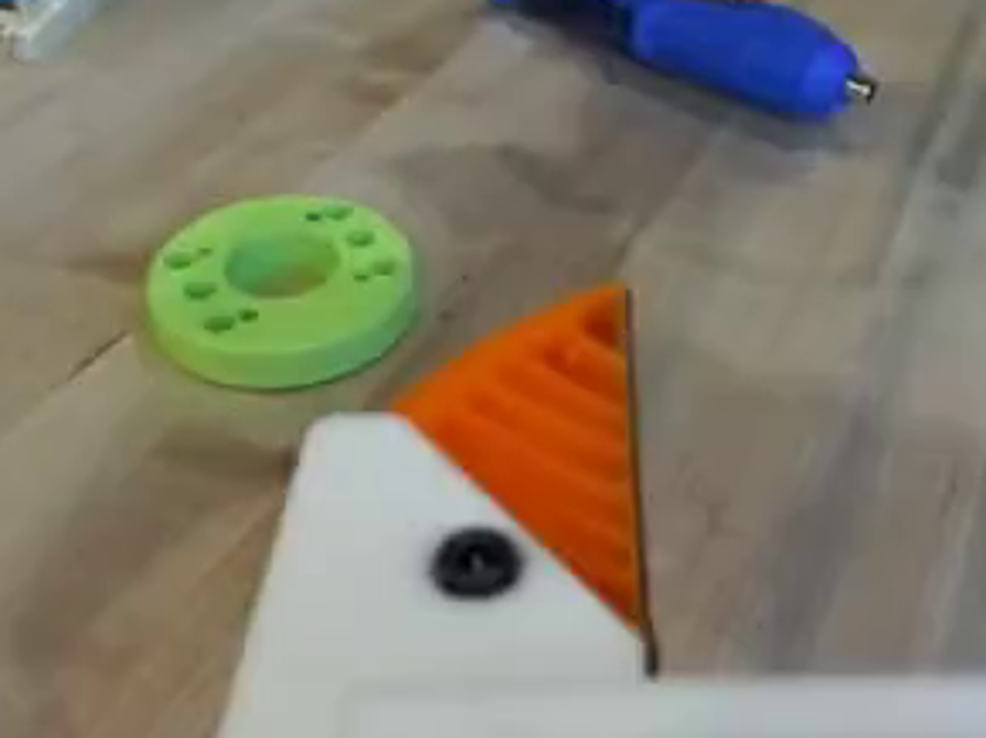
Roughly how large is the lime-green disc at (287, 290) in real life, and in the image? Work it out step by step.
Actual size ~ 8.7 cm
Edge pixels: (147, 290), (413, 290)
Apparent size = 413 - 147 = 266 px
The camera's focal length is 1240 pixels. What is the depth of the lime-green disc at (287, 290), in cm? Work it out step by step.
Distance from the camera = focal length * actual size / apparent size = 1240 * 8.7 / 266 = 40.6 cm
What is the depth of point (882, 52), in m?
0.627
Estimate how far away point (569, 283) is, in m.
0.459
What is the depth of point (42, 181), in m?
0.494
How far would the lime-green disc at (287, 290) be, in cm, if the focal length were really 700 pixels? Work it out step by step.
Distance from the camera = focal length * actual size / apparent size = 700 * 8.7 / 266 = 22.9 cm
